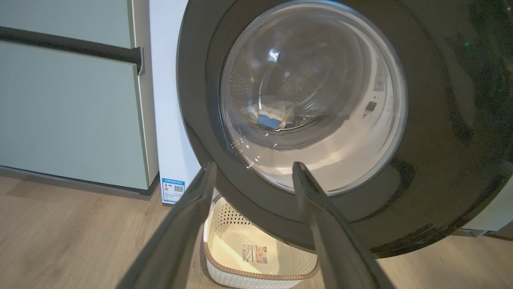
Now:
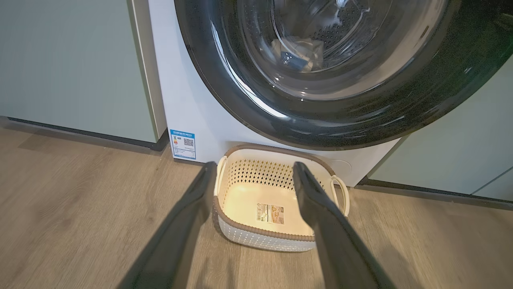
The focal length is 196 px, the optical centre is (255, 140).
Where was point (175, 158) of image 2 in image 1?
[164, 203]
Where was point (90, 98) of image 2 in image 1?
[89, 151]
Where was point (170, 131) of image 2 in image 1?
[162, 179]
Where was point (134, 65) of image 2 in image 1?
[135, 126]
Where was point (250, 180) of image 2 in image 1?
[235, 221]
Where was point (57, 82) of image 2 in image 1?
[58, 138]
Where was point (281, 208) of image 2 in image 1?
[264, 247]
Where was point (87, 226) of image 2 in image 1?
[78, 276]
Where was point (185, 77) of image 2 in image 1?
[180, 136]
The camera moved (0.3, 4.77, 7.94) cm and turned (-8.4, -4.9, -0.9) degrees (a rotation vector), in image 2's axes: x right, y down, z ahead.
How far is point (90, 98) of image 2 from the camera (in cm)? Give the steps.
In image 1: (89, 151)
Lens distortion: too large to triangulate
Estimated depth: about 45.9 cm
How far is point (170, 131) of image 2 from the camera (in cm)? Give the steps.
In image 1: (162, 179)
Lens distortion: small
With the camera's turn undone = (162, 179) rotated by (8.4, 4.9, 0.9) degrees = (183, 148)
Parallax in y = 148 - 131 = 17 px
Pixels from centre = 148 - 140 = 8 px
Depth = (focal length * move down - pixels from centre * move ahead) / parallax = (196 * 4.77 - 8 * 7.94) / 17 = (934.92 - 63.52) / 17 = 871.4 / 17 = 51.3 cm
